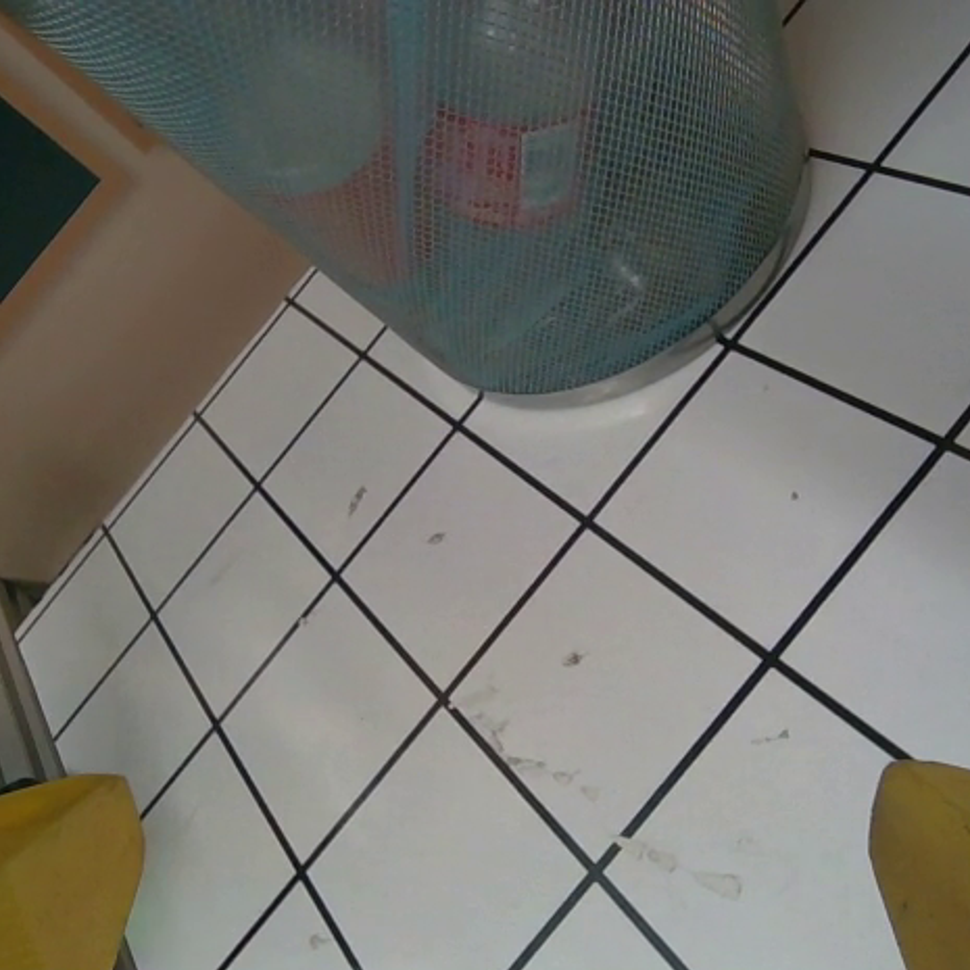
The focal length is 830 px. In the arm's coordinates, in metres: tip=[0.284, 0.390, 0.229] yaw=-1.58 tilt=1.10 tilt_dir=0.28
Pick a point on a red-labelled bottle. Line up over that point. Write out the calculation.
Red-labelled bottle: pixel (495, 163)
Going straight down, the gripper lands at: (844, 936)
Offset right in the picture ≈ -0.032 m
Offset up in the picture ≈ 0.217 m
Picture right, in the arm's axes = (cos(yaw), sin(yaw)) = (cos(-1.58), sin(-1.58)) = (-0.009, -1.000)
Picture up, in the arm's axes = (-sin(yaw), cos(yaw)) = (1.000, -0.009)
Move = offset right · picture right + offset up · picture up = -0.032 · (-0.009, -1.000) + 0.217 · (1.000, -0.009) = (0.217, 0.030) m
Target = tip + move = (0.284, 0.390) + (0.217, 0.030) = (0.501, 0.420) m
Distance to move = √(0.217² + 0.030²) = 0.219 m
Already lined up (within 0.02 m)? 0.219 ≥ 0.02, so no
